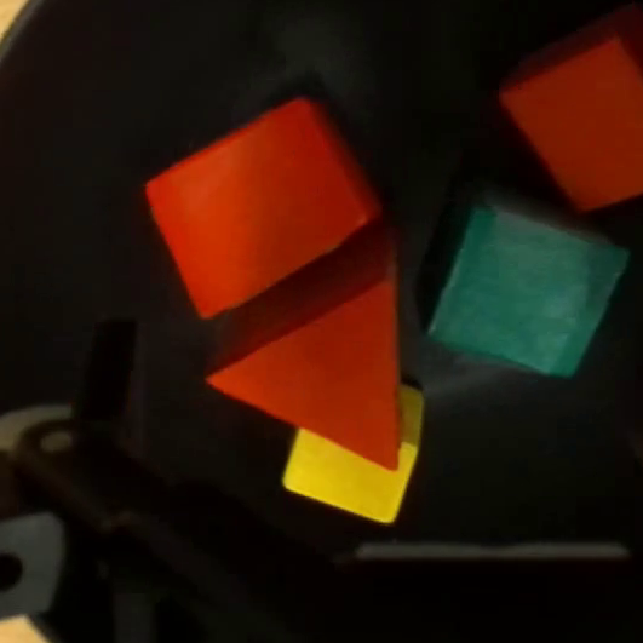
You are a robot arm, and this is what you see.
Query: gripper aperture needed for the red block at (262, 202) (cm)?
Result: Approximately 4.2 centimetres.
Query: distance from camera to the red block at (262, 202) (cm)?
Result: Approximately 17.9 centimetres.
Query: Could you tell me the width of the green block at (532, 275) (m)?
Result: I'd estimate 0.034 metres.
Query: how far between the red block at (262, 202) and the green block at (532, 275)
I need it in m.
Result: 0.059 metres
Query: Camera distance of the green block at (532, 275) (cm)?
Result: 18.5 centimetres or so.
